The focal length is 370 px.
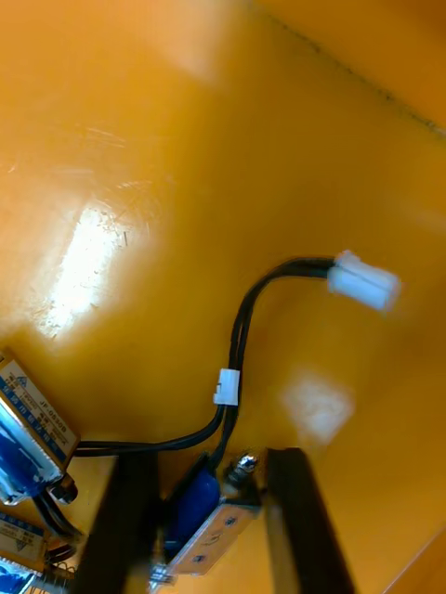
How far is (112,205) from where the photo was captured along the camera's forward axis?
0.080 meters

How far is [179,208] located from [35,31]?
44mm

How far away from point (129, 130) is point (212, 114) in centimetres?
1.8

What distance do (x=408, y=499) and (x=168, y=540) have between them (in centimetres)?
7.2

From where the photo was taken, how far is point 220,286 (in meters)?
0.086

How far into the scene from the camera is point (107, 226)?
0.081m

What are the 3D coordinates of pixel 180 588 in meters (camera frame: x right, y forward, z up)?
(-0.010, 0.113, -0.094)

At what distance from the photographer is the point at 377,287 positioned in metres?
0.086

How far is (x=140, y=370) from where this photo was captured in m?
0.092

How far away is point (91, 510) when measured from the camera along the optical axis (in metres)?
0.104

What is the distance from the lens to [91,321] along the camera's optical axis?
0.087 m

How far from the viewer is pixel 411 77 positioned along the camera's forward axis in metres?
0.074

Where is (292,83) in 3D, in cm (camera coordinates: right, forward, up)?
(1.6, 7.5, 4.2)

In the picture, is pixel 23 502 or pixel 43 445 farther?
pixel 23 502

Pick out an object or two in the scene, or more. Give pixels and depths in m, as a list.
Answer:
- white plug [365,281]: 0.086 m
